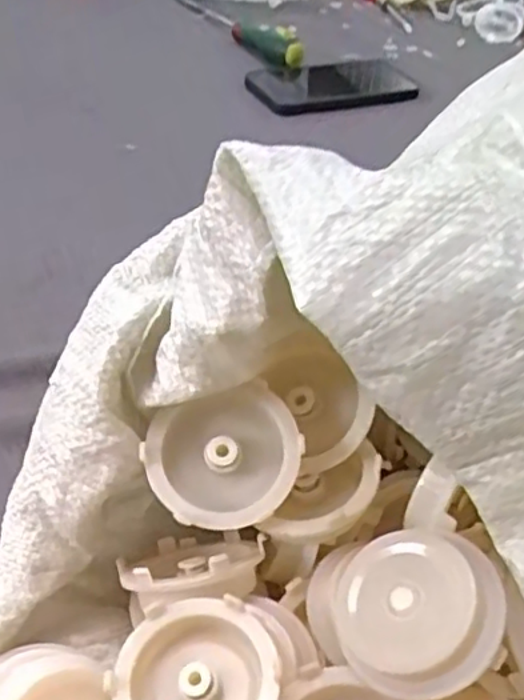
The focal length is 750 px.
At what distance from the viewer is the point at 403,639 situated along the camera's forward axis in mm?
233

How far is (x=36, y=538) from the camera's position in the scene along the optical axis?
0.279m

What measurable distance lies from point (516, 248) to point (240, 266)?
0.080 meters

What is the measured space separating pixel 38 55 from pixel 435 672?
1.018 metres

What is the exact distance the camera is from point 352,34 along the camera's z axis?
0.889 m

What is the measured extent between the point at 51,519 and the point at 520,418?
170 millimetres

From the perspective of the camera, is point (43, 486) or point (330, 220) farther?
point (43, 486)

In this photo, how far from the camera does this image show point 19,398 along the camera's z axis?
15.76 inches

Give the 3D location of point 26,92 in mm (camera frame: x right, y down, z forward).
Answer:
(-338, -363, 1103)

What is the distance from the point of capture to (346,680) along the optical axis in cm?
24.9

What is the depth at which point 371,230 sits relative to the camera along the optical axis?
0.200 meters

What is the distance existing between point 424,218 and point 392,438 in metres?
0.179

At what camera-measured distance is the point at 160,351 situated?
271 mm

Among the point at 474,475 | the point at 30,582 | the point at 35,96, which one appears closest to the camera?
the point at 474,475

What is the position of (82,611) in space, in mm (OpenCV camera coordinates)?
(-74, 108, 297)

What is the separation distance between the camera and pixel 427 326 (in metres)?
0.200

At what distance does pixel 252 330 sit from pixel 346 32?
735 millimetres

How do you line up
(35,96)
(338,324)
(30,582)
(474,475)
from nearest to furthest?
1. (338,324)
2. (474,475)
3. (30,582)
4. (35,96)

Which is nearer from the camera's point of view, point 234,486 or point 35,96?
point 234,486

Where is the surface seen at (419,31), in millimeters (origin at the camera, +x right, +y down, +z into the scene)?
(172, -349, 890)

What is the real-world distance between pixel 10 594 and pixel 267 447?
11.2 centimetres

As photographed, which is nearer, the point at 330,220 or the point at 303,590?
the point at 330,220

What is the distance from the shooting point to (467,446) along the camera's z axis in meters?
0.225
